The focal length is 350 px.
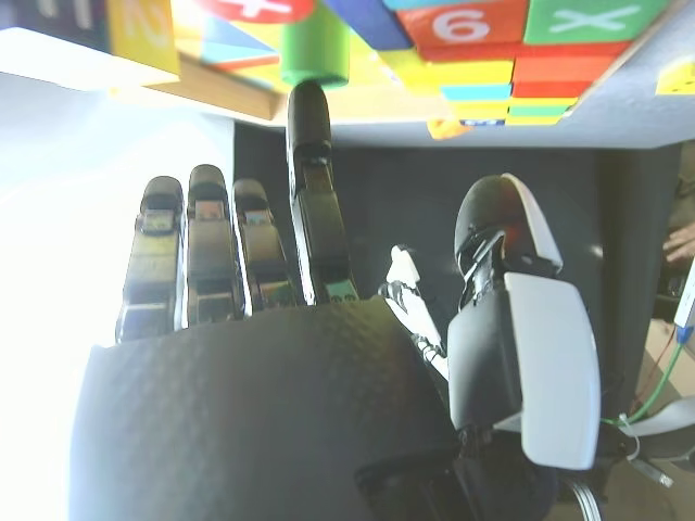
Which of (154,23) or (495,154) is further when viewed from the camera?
(495,154)

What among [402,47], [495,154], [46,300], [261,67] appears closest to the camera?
[402,47]

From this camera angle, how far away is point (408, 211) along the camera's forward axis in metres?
0.697

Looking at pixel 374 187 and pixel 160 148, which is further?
pixel 374 187

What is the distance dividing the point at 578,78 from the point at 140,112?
1.344 ft

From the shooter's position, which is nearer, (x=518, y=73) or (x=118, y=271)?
(x=518, y=73)

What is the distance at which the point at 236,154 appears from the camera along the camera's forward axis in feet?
1.557

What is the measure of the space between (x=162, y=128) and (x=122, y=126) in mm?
43

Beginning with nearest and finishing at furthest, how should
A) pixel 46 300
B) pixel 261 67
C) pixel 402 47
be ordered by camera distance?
pixel 402 47 → pixel 261 67 → pixel 46 300

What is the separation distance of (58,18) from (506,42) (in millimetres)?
132

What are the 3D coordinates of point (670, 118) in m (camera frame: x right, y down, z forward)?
(0.319, -0.160, 0.323)

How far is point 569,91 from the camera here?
13.9cm

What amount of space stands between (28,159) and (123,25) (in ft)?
0.978

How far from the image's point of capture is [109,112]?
342mm

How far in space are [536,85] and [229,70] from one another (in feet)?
0.618

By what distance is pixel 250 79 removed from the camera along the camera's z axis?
0.242m

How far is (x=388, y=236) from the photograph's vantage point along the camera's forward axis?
71.1cm

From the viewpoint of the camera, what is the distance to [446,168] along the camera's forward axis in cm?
67.5

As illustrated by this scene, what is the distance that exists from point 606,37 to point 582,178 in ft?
2.743

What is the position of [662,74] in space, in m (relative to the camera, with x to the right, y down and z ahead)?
(0.202, -0.132, 0.207)

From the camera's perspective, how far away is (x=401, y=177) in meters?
0.685

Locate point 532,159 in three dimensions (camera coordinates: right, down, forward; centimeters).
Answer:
(38.7, -25.5, 72.0)

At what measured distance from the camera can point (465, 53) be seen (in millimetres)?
105
